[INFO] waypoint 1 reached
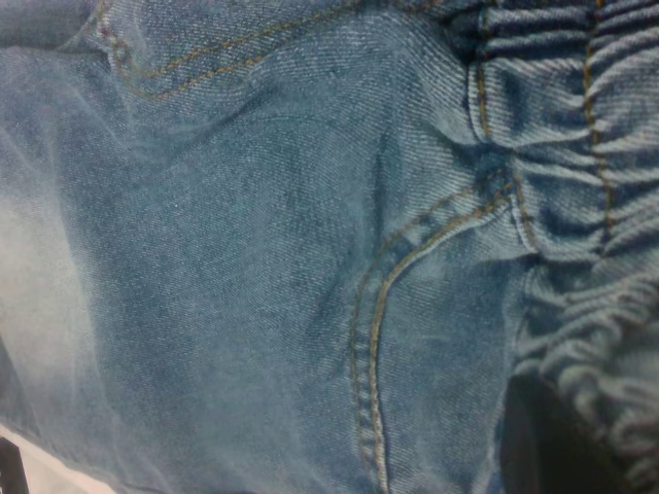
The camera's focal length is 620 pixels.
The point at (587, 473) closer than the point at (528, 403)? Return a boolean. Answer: True
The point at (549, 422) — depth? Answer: The depth is 0.104 m.
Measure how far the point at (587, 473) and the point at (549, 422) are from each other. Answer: Estimated: 0.015 m.
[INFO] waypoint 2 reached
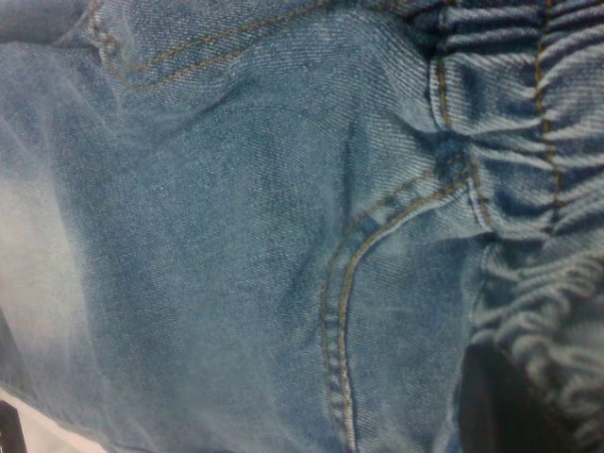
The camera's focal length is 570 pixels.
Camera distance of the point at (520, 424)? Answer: Roughly 0.092 m.
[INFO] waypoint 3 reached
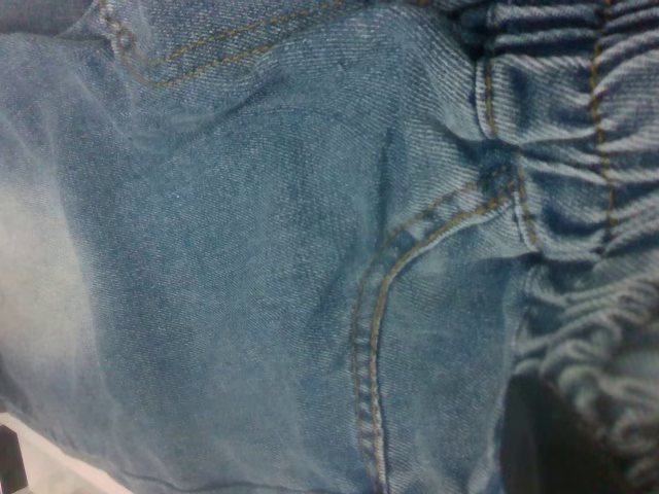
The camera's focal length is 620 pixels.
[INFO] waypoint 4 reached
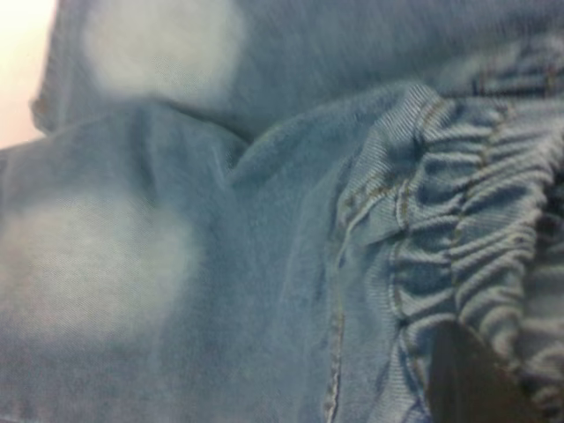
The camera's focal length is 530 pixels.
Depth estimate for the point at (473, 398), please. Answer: Estimated at 0.091 m.
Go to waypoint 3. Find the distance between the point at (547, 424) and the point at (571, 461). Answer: Somewhere around 0.012 m.
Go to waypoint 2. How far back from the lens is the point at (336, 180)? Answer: Its depth is about 0.168 m.
